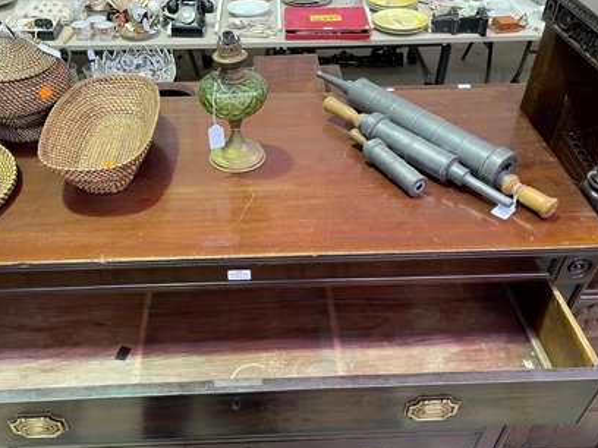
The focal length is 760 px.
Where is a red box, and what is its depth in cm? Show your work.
Position in the image: (326, 24)
Edge pixels: (285, 24), (368, 24)
Size in the image = 368 - 285 = 83 px
True size ≈ 33.3 cm
Distance = focal length × true size / size in the image = 760 × 33.3 / 83 = 304.9 cm
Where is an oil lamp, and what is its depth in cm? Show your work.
Position in the image: (233, 104)
Edge pixels: (227, 31), (239, 172)
Size in the image = √((239 - 227)² + (172 - 31)²) = 142 px
True size ≈ 27.4 cm
Distance = focal length × true size / size in the image = 760 × 27.4 / 142 = 146.6 cm
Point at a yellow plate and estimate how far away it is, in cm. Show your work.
Position in the image: (400, 19)
Edge pixels: (371, 18), (428, 19)
Size in the image = √((428 - 371)² + (19 - 18)²) = 57 px
True size ≈ 23.0 cm
Distance = focal length × true size / size in the image = 760 × 23.0 / 57 = 306.7 cm
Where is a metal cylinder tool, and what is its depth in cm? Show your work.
Position in the image: (447, 139)
Edge pixels: (318, 72), (556, 207)
Size in the image = √((556 - 318)² + (207 - 72)²) = 274 px
True size ≈ 53.5 cm
Distance = focal length × true size / size in the image = 760 × 53.5 / 274 = 148.4 cm
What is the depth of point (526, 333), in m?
1.663
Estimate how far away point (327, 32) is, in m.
3.013
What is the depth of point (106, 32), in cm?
305.3
